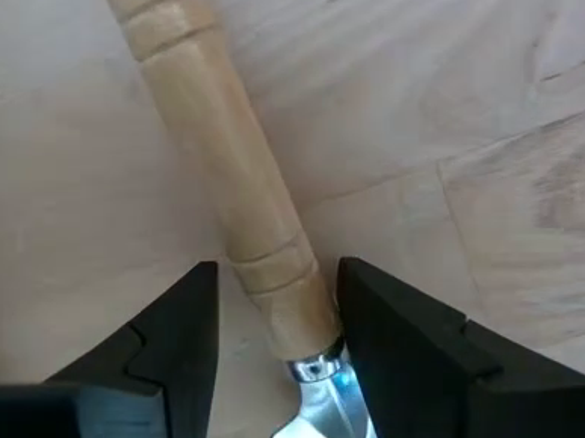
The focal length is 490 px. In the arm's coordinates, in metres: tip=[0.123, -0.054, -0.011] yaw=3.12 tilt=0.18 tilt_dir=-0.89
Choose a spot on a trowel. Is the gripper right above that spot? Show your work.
Trowel: pixel (213, 172)
Going straight down, the gripper lands at: (274, 275)
Gap right in the picture ≈ -0.012 m
Gap up in the picture ≈ 0.024 m
Picture right, in the arm's axes = (cos(yaw), sin(yaw)) = (cos(3.12), sin(3.12)) = (-1.000, 0.022)
Picture up, in the arm's axes = (-sin(yaw), cos(yaw)) = (-0.022, -1.000)
Move = gap right × picture right + gap up × picture up = -0.012 × (-1.000, 0.022) + 0.024 × (-0.022, -1.000) = (0.011, -0.024) m
Target = tip + move = (0.123, -0.054) + (0.011, -0.024) = (0.134, -0.078) m
Distance to move = √(0.011² + (-0.024)²) = 0.026 m
Lined up (within 0.02 m)? 0.026 ≥ 0.02, so no
